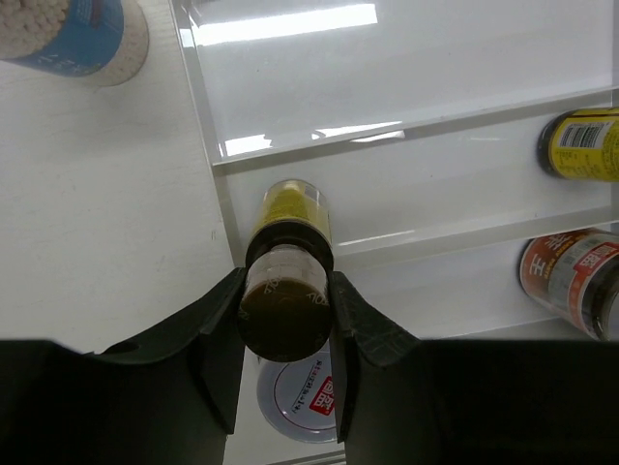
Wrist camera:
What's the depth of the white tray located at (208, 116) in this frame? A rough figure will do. 24 centimeters or so.
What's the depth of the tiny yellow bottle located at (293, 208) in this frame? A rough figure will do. 17 centimeters or so.
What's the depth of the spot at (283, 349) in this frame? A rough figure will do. 12 centimeters or so.
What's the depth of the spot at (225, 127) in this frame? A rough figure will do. 24 centimeters or so.
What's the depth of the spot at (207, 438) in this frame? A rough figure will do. 9 centimeters or so.
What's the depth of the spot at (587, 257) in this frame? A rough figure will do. 22 centimeters or so.
